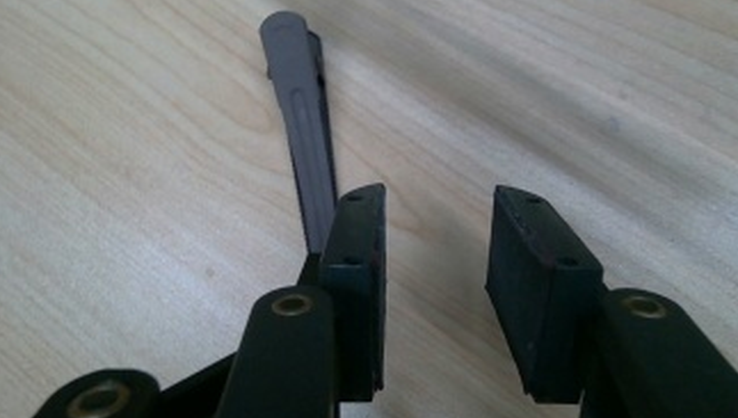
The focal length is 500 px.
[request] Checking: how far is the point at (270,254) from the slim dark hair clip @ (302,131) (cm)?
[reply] 3.2 cm
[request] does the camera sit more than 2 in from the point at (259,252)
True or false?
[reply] true
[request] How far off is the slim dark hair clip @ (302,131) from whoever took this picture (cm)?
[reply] 12.5 cm
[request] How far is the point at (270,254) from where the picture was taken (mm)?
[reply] 128 mm
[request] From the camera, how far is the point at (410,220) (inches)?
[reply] 4.8 in
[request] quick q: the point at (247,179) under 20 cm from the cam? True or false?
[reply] true
